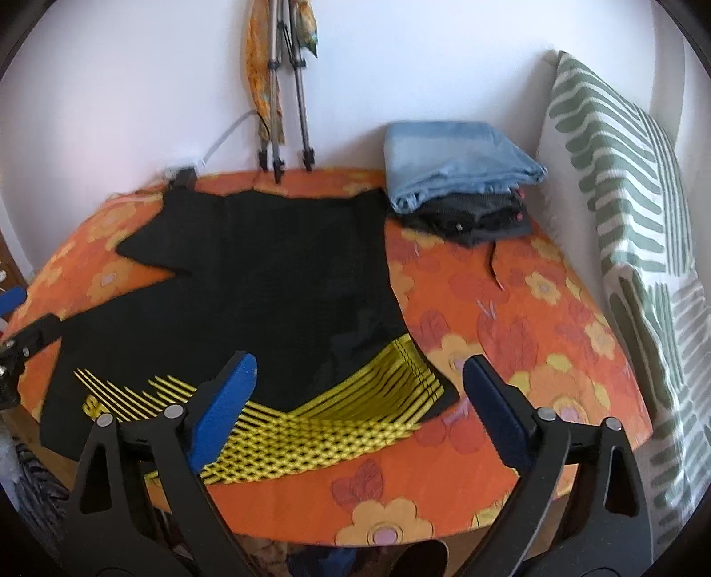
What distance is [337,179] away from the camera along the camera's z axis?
534mm

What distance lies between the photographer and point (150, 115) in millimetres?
435

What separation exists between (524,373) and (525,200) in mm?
441

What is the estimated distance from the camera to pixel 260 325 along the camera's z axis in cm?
25.3

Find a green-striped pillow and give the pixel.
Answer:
(631, 231)

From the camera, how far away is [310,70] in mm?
424

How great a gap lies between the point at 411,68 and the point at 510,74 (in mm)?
228

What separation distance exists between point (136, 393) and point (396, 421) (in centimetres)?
24.2

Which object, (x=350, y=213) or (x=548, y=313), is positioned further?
(x=350, y=213)

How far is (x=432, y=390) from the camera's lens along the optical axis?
0.196 m

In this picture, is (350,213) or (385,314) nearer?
(385,314)

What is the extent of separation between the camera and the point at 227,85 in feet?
1.395

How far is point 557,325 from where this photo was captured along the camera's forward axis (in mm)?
279

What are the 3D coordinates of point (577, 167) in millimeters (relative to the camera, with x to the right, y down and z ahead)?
(431, -223, 368)

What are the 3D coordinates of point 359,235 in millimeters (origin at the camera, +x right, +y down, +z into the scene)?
(5, -61, 358)

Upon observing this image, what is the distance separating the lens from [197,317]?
0.250m

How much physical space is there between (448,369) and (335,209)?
0.286 m
